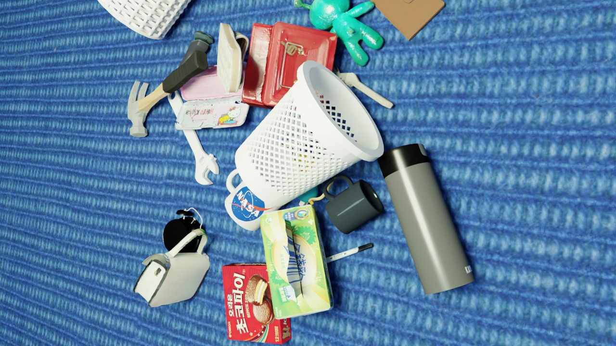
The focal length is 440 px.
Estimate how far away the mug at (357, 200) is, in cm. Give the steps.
Edge pixels: (334, 176), (364, 224)
Physical size ≈ 10.2 cm
Size in the image = sqrt((364 - 334)^2 + (224 - 176)^2) = 57 px
Depth = focal length * physical size / size in the image = 440 * 10.2 / 57 = 78.7 cm
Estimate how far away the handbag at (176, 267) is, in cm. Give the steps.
Edge pixels: (134, 287), (206, 244)
Physical size ≈ 17.9 cm
Size in the image = sqrt((206 - 134)^2 + (287 - 244)^2) = 84 px
Depth = focal length * physical size / size in the image = 440 * 17.9 / 84 = 93.8 cm
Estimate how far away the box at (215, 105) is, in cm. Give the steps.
Edge pixels: (180, 108), (249, 108)
Physical size ≈ 15.5 cm
Size in the image = 249 - 180 = 69 px
Depth = focal length * physical size / size in the image = 440 * 15.5 / 69 = 98.8 cm
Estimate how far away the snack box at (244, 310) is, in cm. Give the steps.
Edge pixels: (258, 262), (258, 342)
Physical size ≈ 16.4 cm
Size in the image = 342 - 262 = 80 px
Depth = focal length * physical size / size in the image = 440 * 16.4 / 80 = 90.2 cm
